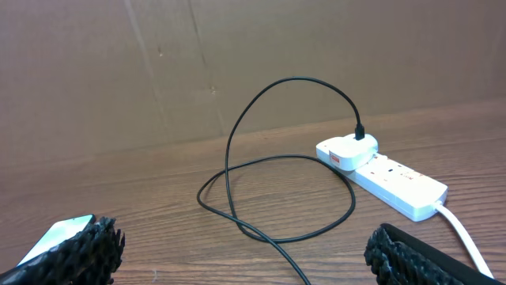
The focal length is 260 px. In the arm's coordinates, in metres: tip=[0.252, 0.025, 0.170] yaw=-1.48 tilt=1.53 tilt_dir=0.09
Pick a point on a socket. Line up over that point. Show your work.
Socket: at (392, 178)
Going straight down, the gripper lands: below the picture
Gap right in the picture ≈ 0.164 m
Gap up in the picture ≈ 0.219 m
Picture right, in the arm's axes = (cos(yaw), sin(yaw)) = (cos(-1.48), sin(-1.48)) = (0.091, -0.996)
Picture up, in the arm's axes = (-sin(yaw), cos(yaw)) = (0.996, 0.091)
Move = gap right * picture right + gap up * picture up = 0.164 * (0.091, -0.996) + 0.219 * (0.996, 0.091) = (0.233, -0.143) m
New position = tip + move = (0.252, 0.025) + (0.233, -0.143) = (0.485, -0.118) m
Distance to move = sqrt(0.233^2 + (-0.143)^2) = 0.273 m
Lined up before moving (within 0.02 m)? 0.273 >= 0.02, so no
